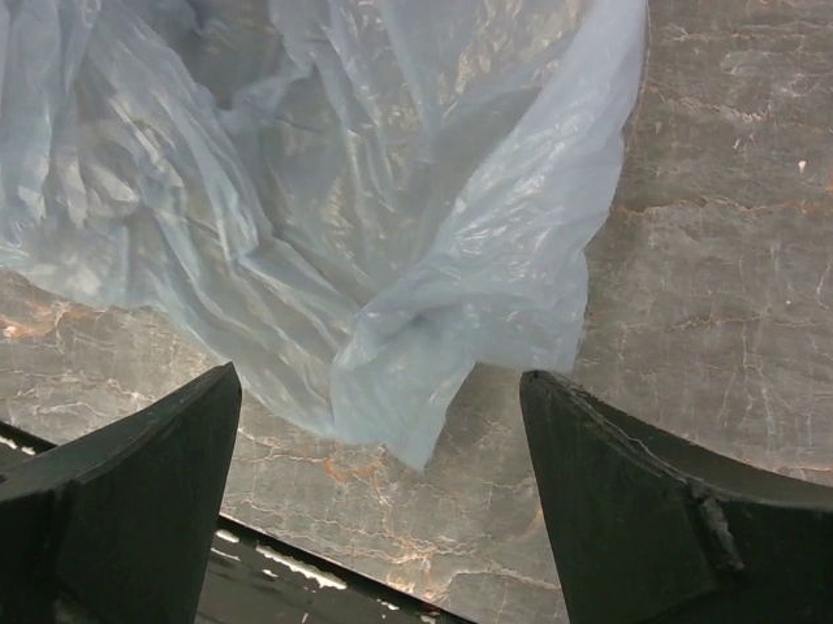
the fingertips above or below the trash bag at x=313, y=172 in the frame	below
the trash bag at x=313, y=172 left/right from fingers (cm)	3.4 to the left
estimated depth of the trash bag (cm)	27.8
